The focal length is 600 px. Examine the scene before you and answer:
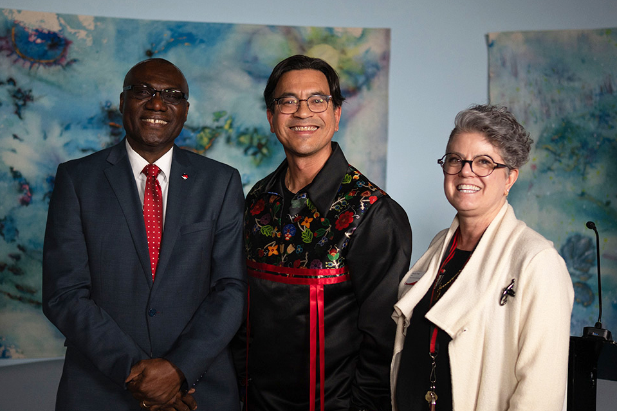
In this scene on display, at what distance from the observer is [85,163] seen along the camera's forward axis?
1.97m

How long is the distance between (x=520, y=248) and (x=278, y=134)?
34.9 inches

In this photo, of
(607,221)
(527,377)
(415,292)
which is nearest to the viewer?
(527,377)

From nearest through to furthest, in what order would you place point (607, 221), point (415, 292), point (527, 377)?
1. point (527, 377)
2. point (415, 292)
3. point (607, 221)

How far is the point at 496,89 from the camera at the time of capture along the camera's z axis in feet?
11.3

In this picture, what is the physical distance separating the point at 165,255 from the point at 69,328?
0.36 m

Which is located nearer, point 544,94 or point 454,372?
point 454,372

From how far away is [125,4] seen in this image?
11.1 feet

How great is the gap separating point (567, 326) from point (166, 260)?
1.17m

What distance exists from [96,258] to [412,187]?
210 cm

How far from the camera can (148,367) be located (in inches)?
69.3

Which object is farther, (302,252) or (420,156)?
(420,156)

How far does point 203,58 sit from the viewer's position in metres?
3.44

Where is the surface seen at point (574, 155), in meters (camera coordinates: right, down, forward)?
(1.46, -0.28, 3.34)

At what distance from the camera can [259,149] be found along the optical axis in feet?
11.5

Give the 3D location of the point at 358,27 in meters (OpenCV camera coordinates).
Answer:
(0.28, -1.03, 3.51)

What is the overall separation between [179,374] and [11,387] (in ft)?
5.87

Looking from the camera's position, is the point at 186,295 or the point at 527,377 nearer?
the point at 527,377

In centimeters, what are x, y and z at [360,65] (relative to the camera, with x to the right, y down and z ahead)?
(30, -81, 351)

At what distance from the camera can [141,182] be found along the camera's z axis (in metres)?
2.00

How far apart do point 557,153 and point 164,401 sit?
8.38 feet

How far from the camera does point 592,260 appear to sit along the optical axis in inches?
130

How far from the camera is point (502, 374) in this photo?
159 centimetres
